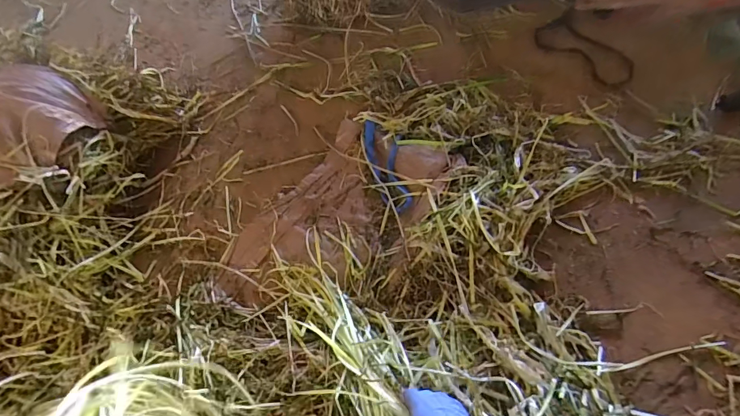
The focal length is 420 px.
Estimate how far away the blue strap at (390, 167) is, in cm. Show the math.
Opposite edges: (372, 121), (400, 215)
True span: about 22.1 cm
Span in the image = sqrt((400 - 372)^2 + (215 - 121)^2) = 98 px
Depth = focal length * true span / span in the image = 420 * 22.1 / 98 = 94.7 cm
